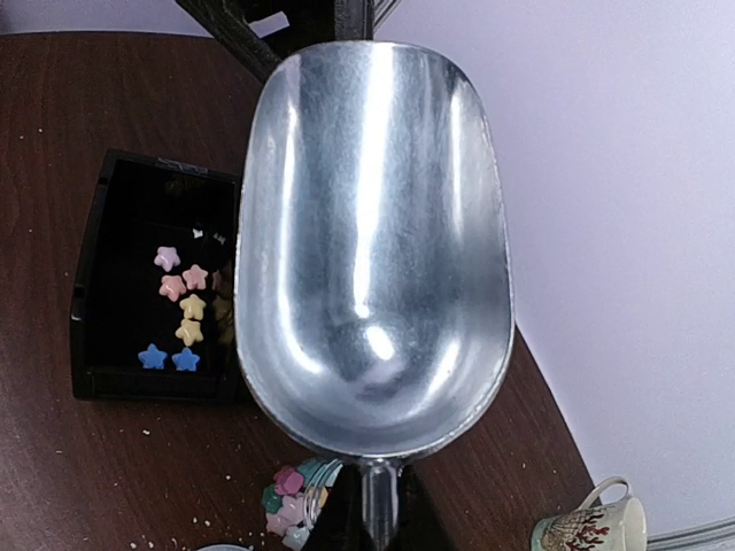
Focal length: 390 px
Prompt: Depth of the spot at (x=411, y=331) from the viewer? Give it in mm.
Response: Approximately 97 millimetres.

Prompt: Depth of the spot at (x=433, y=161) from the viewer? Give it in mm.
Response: Approximately 97 millimetres.

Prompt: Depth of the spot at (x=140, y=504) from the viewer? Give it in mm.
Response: Approximately 211 millimetres.

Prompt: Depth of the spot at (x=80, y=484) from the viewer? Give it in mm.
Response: Approximately 191 millimetres.

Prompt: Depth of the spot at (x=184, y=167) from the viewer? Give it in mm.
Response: Approximately 276 millimetres.

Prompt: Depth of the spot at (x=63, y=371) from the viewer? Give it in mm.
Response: Approximately 220 millimetres.

